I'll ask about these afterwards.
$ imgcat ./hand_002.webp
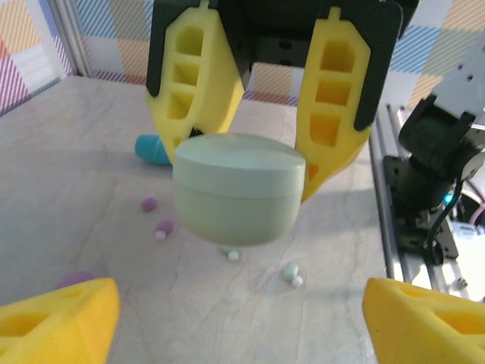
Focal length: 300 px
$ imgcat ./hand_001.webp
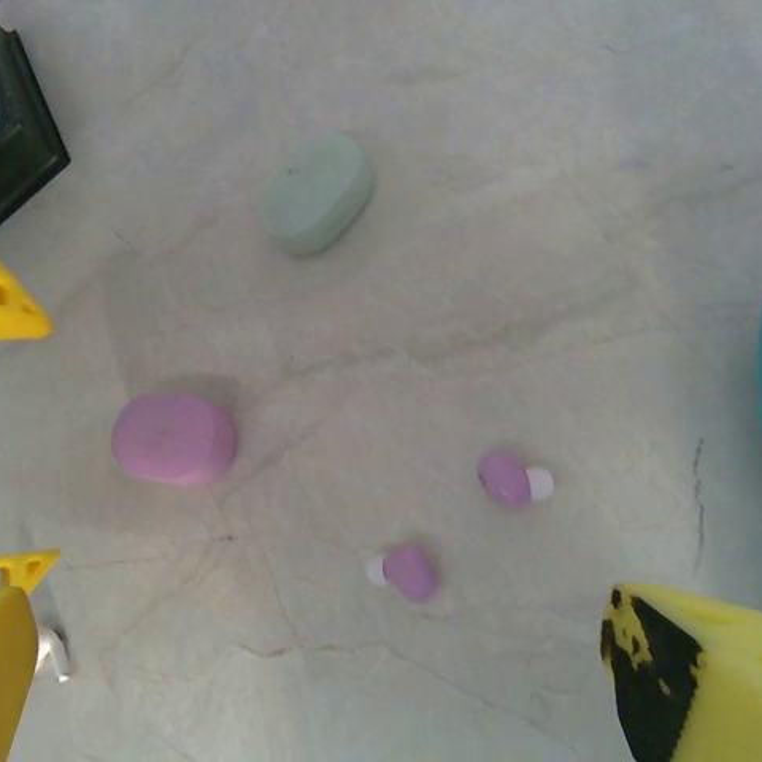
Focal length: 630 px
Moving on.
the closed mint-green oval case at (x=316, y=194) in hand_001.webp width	5.7 centimeters
